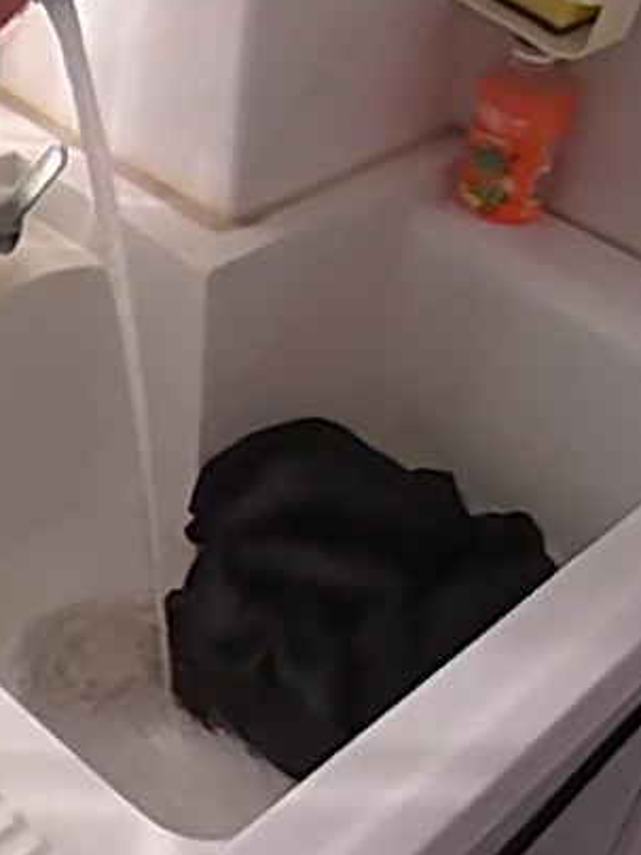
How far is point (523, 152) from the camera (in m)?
0.84
